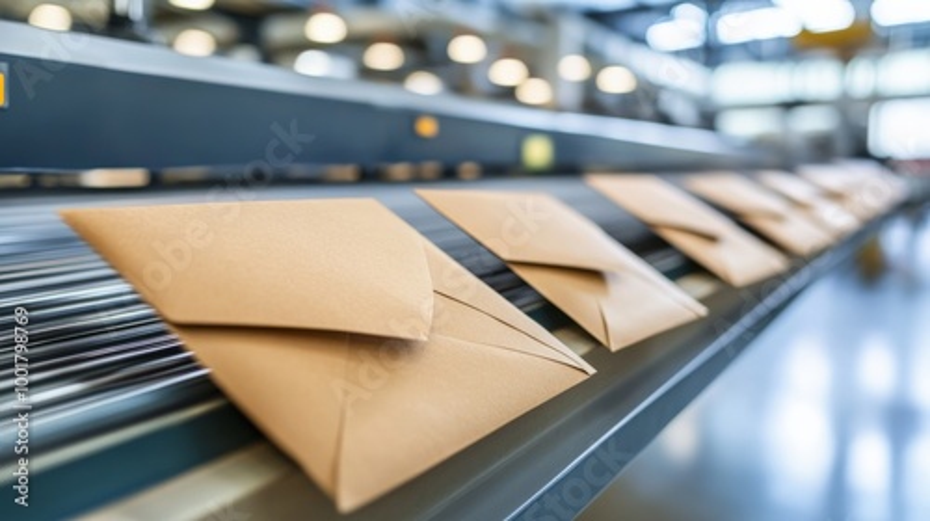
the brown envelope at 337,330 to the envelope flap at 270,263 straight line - 49 millimetres
